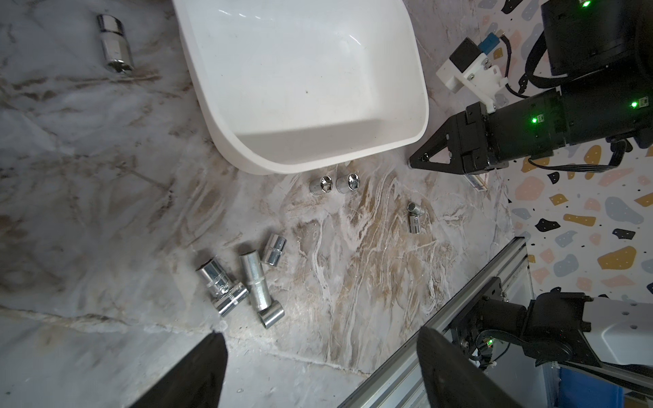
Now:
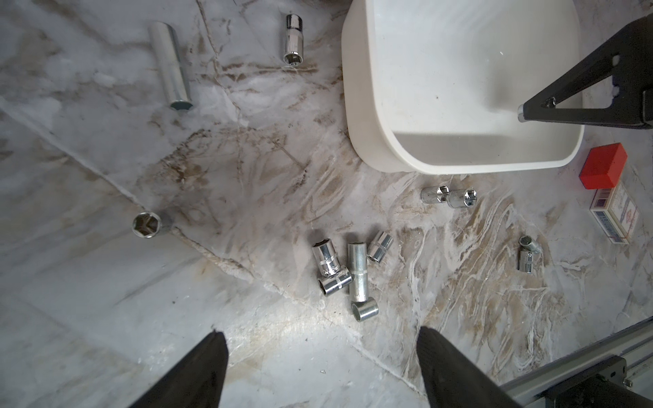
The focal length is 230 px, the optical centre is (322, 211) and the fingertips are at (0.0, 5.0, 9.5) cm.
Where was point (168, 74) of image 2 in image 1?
out of view
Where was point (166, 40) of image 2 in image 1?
out of view
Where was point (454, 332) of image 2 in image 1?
[366, 303]
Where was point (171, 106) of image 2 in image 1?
out of view
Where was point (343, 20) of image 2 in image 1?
[177, 20]
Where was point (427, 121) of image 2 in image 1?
[301, 116]
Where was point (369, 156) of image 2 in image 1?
[239, 164]
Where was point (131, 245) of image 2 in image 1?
out of view
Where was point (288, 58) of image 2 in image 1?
[115, 67]
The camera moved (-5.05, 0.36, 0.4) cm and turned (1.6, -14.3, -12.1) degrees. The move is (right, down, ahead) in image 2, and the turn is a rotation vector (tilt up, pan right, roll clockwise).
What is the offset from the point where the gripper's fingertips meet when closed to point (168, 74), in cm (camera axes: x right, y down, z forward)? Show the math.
Match in image 1: out of view, so can't triangulate
Estimated depth ≈ 15.1 cm
Right of the camera ≈ -10.2 cm
Down from the camera ≈ -8.5 cm
Offset = (right, down, depth) − fingertips = (-10.2, -8.5, 15.1) − (0.0, 5.0, 9.5) = (-10.2, -13.5, 5.6) cm
If I closed now, would that point be between the fingertips? no
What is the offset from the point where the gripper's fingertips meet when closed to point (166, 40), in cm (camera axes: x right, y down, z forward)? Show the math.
Match in image 1: out of view, so can't triangulate
Estimated depth ≈ 15.0 cm
Right of the camera ≈ -10.2 cm
Down from the camera ≈ -10.5 cm
Offset = (right, down, depth) − fingertips = (-10.2, -10.5, 15.0) − (0.0, 5.0, 9.5) = (-10.2, -15.5, 5.5) cm
If I closed now, would that point be between the fingertips? no
